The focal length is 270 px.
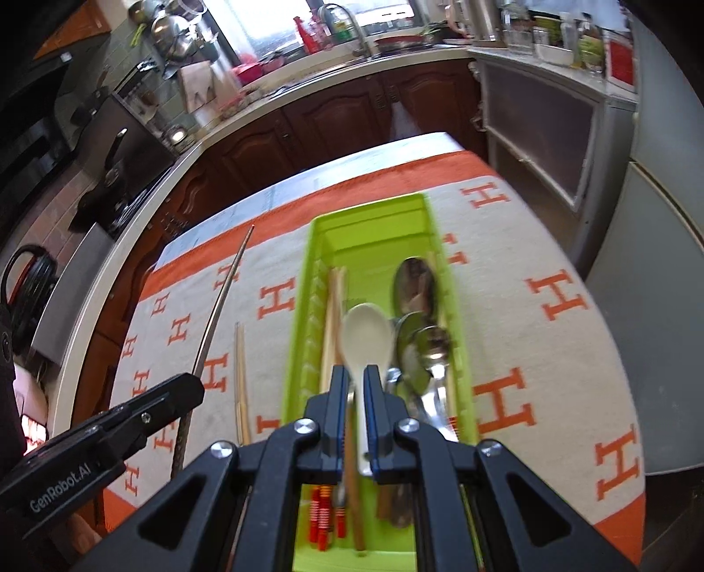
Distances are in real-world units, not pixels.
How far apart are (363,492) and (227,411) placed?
0.499 ft

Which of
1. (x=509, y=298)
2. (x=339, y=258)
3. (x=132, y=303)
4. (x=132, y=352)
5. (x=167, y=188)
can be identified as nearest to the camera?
(x=509, y=298)

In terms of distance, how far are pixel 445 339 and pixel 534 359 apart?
2.91 inches

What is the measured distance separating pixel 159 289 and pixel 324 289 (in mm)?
386

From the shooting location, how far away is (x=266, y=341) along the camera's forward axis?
259 millimetres

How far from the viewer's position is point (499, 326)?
0.189m

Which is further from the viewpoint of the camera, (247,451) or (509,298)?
(509,298)

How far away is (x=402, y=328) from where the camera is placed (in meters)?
0.189

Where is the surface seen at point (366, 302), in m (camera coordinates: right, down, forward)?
(0.012, -0.001, 0.242)

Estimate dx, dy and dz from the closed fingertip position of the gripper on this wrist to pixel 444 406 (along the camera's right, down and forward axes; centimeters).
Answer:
(5.9, 3.1, 3.1)

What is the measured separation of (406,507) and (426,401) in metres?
0.075

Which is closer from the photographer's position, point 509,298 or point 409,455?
point 409,455

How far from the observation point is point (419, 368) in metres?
0.180

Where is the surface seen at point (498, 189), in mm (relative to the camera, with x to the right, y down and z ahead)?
(175, -136, 268)

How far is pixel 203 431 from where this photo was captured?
223 millimetres

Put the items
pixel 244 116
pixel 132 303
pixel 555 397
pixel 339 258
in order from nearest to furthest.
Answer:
pixel 555 397 → pixel 339 258 → pixel 132 303 → pixel 244 116

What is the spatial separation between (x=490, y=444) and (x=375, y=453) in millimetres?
36

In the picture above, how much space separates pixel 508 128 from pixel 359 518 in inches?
39.32

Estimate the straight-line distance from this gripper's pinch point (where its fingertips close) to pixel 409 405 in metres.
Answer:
0.070

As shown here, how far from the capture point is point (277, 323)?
0.267m

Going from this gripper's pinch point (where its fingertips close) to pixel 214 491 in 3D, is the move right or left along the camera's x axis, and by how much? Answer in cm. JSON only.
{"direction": "left", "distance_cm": 3.6}

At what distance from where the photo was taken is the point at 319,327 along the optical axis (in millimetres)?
223

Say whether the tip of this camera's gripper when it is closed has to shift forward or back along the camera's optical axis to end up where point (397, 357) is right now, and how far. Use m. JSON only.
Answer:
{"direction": "forward", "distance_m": 0.056}

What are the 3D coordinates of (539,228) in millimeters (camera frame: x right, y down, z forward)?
(193, -77, 222)

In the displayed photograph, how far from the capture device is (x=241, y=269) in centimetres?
34.2

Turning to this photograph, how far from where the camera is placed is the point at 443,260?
18.5cm

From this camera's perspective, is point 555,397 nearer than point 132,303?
Yes
